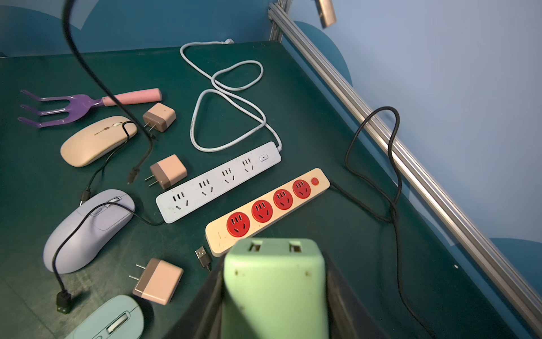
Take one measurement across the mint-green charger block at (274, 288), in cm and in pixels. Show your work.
Real size ≈ 4.1 cm
Opposite edges: (225, 288), (325, 288)
Size in the image = 325 - 225 = 100 px
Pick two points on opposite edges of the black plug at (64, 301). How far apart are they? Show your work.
Real size ≈ 2.9 cm
Opposite edges: (64, 290), (64, 313)
Size in the image = 313 - 290 = 23 px
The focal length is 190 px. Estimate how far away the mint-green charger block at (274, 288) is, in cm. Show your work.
Distance = focal length × real size / size in the image = 190 × 4.1 / 100 = 7.8 cm
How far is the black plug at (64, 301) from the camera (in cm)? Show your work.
Distance = focal length × real size / size in the image = 190 × 2.9 / 23 = 24.0 cm
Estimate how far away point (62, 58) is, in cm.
45.5
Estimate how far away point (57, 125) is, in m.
0.357
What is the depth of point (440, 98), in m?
0.374
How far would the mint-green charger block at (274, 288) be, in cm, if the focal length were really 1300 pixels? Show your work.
Distance = focal length × real size / size in the image = 1300 × 4.1 / 100 = 53.3 cm
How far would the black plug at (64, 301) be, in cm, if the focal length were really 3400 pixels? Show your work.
Distance = focal length × real size / size in the image = 3400 × 2.9 / 23 = 428.7 cm
